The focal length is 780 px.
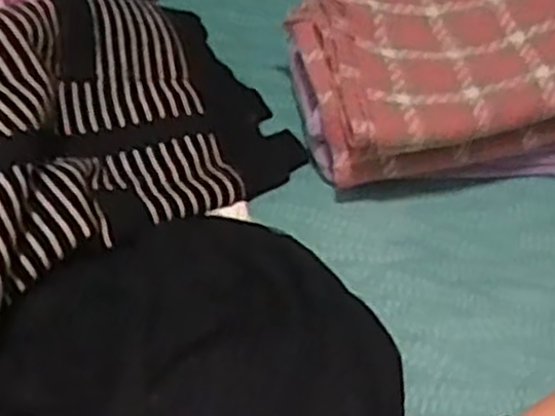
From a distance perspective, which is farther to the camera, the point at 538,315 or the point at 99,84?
the point at 99,84

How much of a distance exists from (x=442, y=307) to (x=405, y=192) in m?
0.150

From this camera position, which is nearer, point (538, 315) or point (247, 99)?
point (538, 315)

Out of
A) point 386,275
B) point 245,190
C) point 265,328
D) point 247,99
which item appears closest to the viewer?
point 265,328

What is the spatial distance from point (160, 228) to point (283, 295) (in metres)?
0.145

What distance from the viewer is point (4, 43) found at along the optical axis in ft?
2.466

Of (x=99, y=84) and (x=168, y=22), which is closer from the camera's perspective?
(x=99, y=84)

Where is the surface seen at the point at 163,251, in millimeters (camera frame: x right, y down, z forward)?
(-101, 40, 713)

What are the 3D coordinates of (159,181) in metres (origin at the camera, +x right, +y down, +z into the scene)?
(-0.115, -0.025, 0.793)

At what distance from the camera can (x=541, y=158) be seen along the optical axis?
0.774 meters

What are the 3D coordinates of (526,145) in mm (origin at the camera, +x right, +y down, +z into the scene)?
(248, -62, 761)

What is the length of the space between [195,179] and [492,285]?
31.4cm

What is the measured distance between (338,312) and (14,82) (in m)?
0.361

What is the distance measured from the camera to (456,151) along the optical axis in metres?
0.750

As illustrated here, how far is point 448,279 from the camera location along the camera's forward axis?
71.5cm

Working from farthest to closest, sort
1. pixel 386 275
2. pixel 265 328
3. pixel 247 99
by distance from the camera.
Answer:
pixel 247 99 > pixel 386 275 > pixel 265 328

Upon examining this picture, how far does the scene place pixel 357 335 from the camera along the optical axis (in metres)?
0.656

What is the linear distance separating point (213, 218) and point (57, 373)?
0.229 m

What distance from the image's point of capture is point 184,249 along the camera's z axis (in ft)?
2.333

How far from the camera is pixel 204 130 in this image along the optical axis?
2.797ft

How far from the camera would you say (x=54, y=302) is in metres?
0.665

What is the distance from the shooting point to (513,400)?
0.611m

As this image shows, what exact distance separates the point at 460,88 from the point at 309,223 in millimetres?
199
